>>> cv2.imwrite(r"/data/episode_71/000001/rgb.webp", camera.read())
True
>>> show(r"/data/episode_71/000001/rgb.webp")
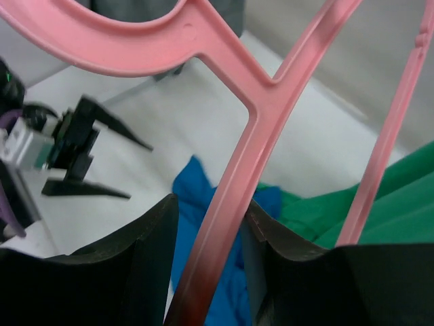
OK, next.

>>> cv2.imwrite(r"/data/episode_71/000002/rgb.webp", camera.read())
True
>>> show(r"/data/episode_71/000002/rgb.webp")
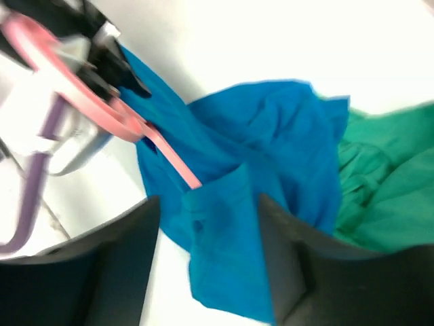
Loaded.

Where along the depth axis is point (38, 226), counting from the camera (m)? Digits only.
0.371
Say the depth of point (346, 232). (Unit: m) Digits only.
0.360
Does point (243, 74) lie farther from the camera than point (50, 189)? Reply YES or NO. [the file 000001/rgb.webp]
NO
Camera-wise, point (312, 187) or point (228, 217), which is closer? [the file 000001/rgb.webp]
point (228, 217)
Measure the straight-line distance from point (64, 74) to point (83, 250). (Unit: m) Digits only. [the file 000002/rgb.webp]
0.091
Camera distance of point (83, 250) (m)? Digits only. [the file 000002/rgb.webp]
0.074
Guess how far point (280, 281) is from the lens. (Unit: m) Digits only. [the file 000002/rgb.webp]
0.073
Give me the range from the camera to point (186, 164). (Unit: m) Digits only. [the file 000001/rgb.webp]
0.599
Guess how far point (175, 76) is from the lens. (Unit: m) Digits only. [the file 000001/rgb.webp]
0.712
